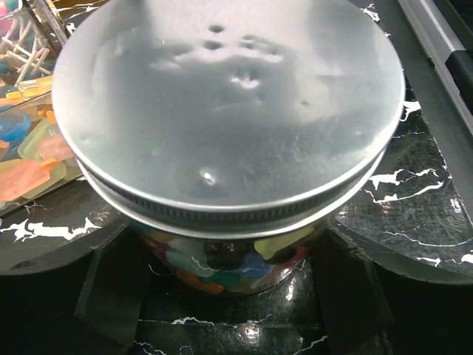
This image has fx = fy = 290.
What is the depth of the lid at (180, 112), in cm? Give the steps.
Physical size ~ 7.3 cm
Edges: (55, 112), (400, 112)
Size in pixels = 400 - 55 = 345 px
Depth = focal length * physical size / size in pixels = 290 * 7.3 / 345 = 6.1 cm
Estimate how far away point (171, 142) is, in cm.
5.6
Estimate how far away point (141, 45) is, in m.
0.071
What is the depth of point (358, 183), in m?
0.065
